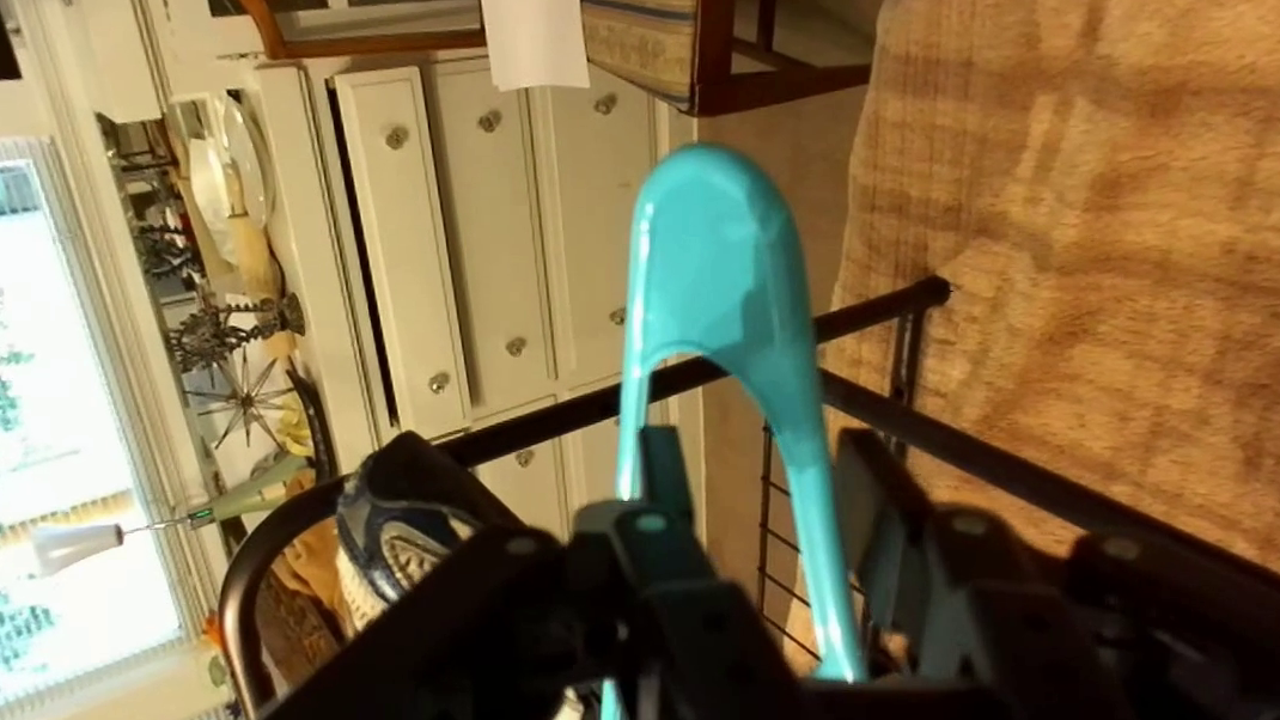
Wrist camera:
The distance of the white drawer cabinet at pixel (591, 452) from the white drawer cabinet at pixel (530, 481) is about 16 centimetres.
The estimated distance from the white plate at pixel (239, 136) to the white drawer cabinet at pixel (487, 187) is 43 centimetres.
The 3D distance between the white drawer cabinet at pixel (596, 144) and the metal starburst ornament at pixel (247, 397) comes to 89 centimetres.
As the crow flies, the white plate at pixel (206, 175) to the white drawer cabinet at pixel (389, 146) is 59 centimetres.
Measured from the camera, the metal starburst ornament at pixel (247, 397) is 183 centimetres away.
